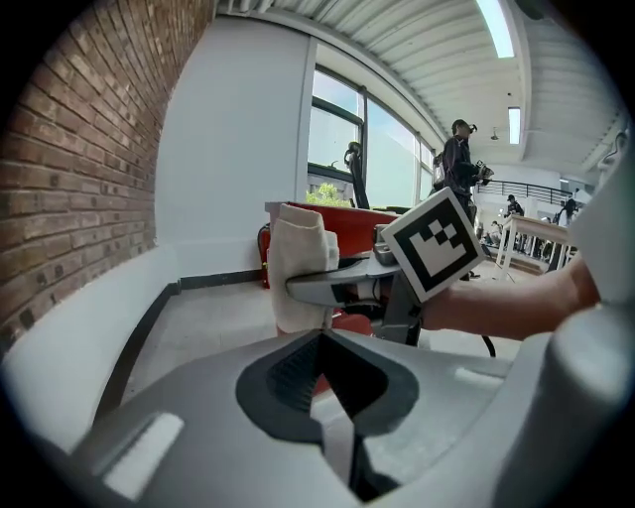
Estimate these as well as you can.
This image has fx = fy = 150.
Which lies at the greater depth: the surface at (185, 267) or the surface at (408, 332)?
surface at (185, 267)
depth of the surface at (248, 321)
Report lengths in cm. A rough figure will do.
69
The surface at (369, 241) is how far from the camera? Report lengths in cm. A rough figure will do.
30
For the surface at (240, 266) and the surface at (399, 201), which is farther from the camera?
surface at (399, 201)
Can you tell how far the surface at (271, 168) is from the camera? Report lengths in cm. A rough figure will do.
103
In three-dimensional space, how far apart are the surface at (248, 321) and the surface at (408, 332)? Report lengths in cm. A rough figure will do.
76
